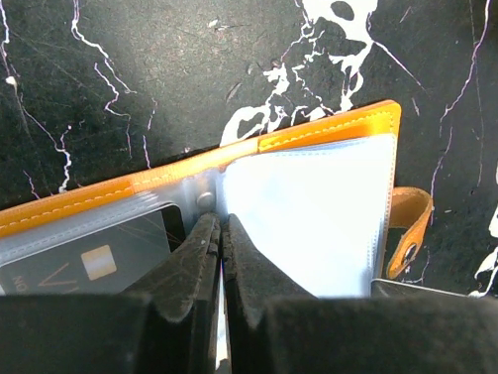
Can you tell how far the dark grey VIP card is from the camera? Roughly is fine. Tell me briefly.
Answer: Depth: 5 inches.
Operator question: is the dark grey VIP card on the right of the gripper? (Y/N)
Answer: N.
